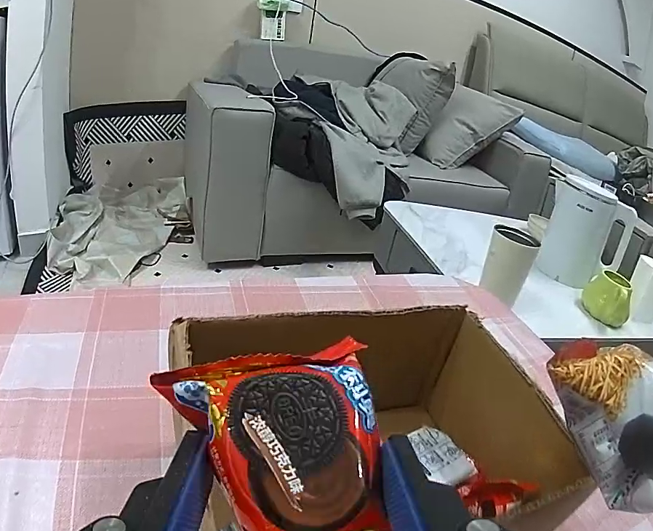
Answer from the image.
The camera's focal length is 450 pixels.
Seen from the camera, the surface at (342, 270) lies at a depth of 147 centimeters.
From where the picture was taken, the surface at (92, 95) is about 160 centimeters away.
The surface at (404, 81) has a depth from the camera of 159 centimeters.
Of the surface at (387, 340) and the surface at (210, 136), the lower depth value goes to the surface at (387, 340).
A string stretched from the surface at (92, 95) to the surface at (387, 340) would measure 183 centimeters.
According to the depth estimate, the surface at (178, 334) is 22 centimeters from the camera.
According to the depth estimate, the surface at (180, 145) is 182 centimeters from the camera.
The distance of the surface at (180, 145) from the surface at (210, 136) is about 75 centimeters.
